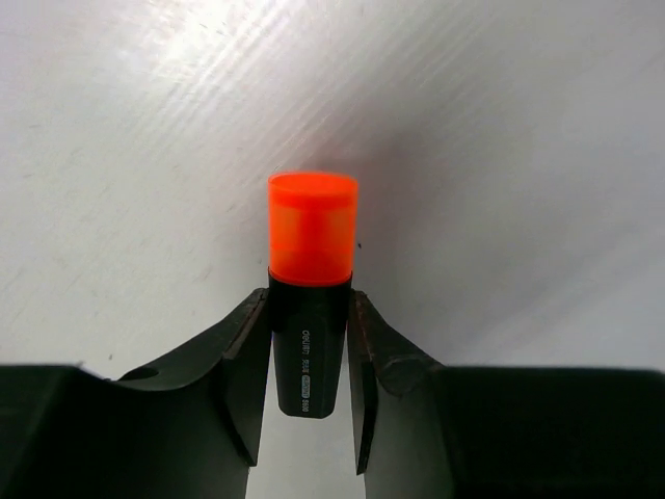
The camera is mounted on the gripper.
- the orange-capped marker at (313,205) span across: 2.6cm
